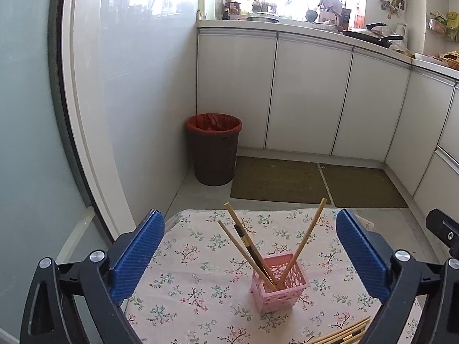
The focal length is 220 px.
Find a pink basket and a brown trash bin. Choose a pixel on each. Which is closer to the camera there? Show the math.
Pink basket: at (273, 301), depth ≈ 28.8 cm
Brown trash bin: at (212, 133), depth ≈ 88.8 cm
Depths: 28.8 < 88.8
Answer: pink basket
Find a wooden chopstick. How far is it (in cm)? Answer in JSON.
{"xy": [254, 266], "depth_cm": 28.6}
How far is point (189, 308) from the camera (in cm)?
30.6
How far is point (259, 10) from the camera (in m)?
1.358
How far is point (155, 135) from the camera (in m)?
0.702
